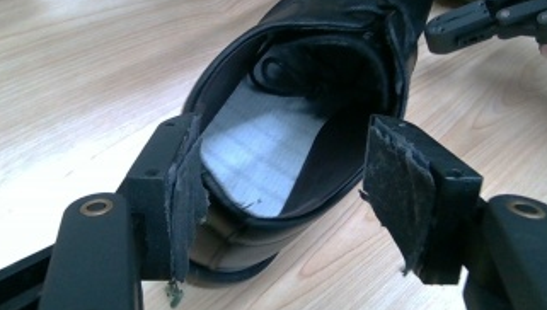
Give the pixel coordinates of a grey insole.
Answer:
(270, 155)

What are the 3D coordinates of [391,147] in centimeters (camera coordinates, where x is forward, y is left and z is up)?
(9.3, -2.9, 0.2)

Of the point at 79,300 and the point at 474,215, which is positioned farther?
the point at 474,215

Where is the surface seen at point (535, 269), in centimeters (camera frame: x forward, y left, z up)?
(5.9, -3.9, -1.7)

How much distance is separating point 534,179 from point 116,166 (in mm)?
308

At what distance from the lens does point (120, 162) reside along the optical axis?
0.210 m

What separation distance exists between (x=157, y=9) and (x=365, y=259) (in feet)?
0.715

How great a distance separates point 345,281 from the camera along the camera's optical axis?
0.748 ft

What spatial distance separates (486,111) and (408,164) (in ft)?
0.889

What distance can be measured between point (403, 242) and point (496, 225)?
0.024 metres

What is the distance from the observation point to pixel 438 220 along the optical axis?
0.254 ft

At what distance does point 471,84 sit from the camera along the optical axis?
31.8cm

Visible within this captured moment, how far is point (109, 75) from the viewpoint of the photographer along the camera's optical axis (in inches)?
8.85

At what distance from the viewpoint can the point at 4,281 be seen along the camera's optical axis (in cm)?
6.1

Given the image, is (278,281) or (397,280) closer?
(278,281)

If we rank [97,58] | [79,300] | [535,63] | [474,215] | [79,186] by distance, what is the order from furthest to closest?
[535,63] → [97,58] → [79,186] → [474,215] → [79,300]

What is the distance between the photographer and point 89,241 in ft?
0.198

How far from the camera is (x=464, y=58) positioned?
12.86 inches
